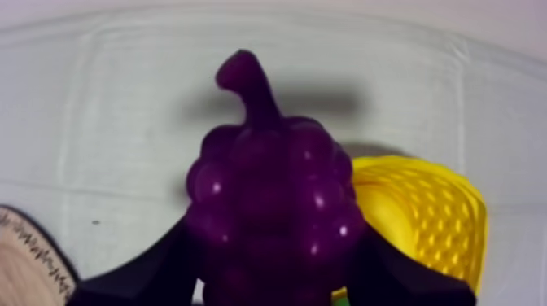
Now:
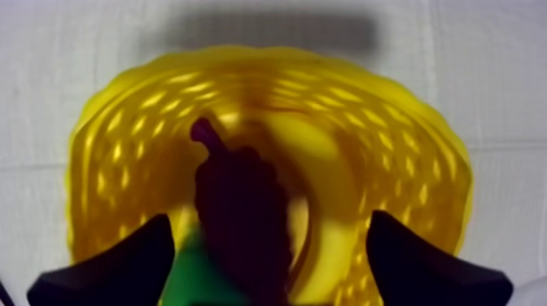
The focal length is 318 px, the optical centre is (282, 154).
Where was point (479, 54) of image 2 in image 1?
[494, 146]
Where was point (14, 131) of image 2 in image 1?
[141, 171]
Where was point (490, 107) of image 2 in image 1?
[500, 184]
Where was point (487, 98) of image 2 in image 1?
[498, 178]
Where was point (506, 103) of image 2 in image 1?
[512, 181]
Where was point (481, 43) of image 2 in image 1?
[495, 137]
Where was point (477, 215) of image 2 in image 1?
[488, 263]
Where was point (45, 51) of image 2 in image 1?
[181, 113]
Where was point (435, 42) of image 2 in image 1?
[463, 138]
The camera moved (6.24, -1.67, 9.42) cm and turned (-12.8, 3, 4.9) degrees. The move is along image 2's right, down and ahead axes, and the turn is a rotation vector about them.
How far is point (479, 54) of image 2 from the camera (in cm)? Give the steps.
Match in image 1: (494, 146)
Lens distortion: too large to triangulate
Estimated depth ≈ 22.4 cm
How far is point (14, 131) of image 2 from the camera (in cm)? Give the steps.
Match in image 1: (141, 171)
Lens distortion: too large to triangulate
Estimated depth ≈ 19.0 cm
